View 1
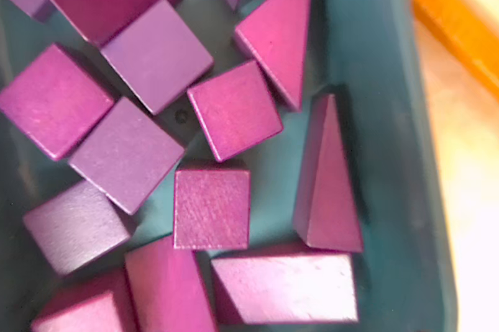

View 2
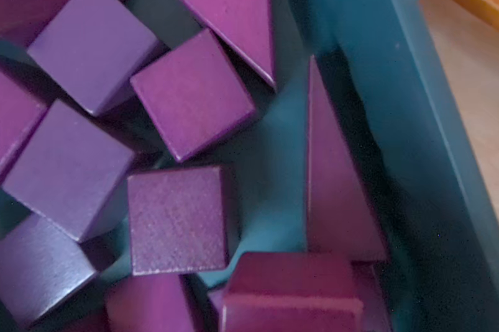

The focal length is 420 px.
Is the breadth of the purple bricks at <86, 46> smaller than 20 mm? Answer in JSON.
{"result": false}
